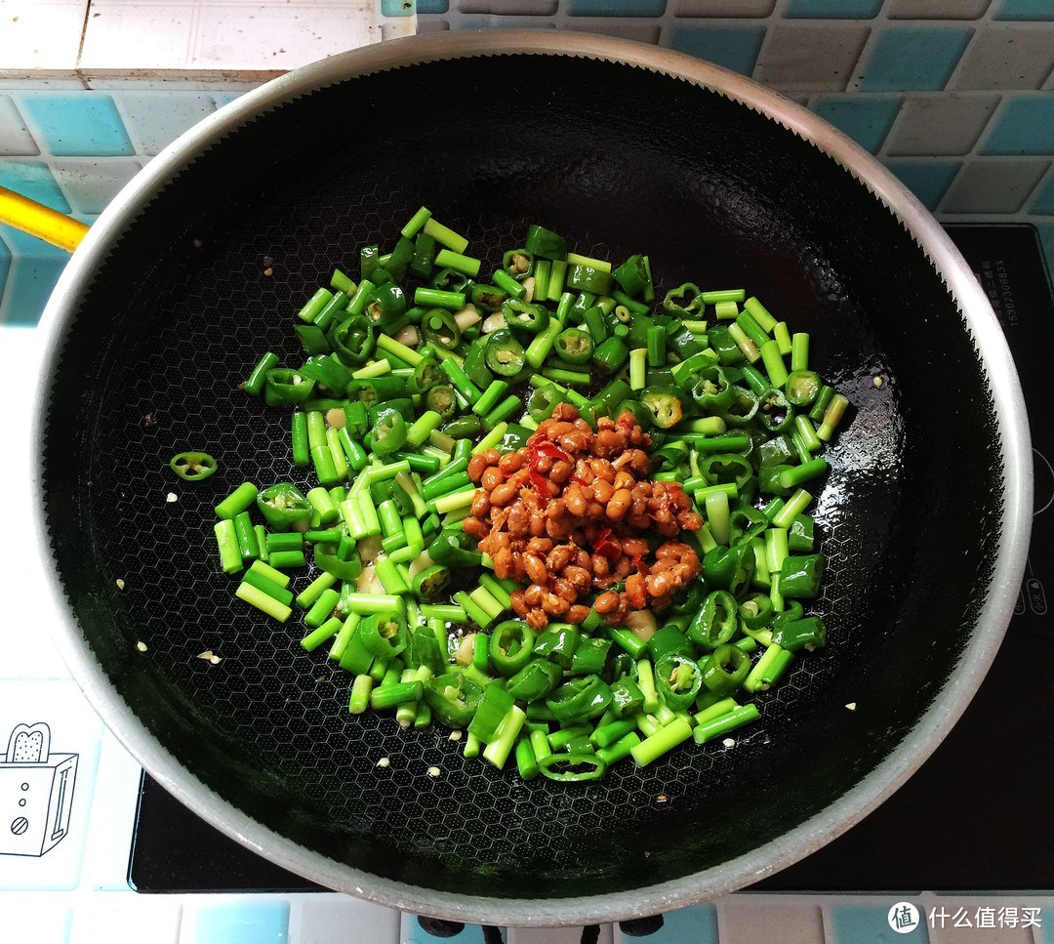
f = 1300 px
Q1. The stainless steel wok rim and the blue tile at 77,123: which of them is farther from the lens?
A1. The blue tile, I'd say.

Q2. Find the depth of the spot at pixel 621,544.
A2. Looks like 0.463 metres.

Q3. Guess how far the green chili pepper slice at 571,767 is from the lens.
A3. Estimated at 0.449 metres.

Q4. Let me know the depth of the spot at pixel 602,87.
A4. About 0.483 metres from the camera.

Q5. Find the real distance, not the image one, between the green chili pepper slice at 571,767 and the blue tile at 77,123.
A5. roughly 0.318 metres

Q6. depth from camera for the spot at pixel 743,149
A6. I'd estimate 0.485 metres.

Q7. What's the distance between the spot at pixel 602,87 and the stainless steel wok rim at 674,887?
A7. ~0.283 metres

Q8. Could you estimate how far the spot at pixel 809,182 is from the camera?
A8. The camera is 0.479 metres from the spot at pixel 809,182.

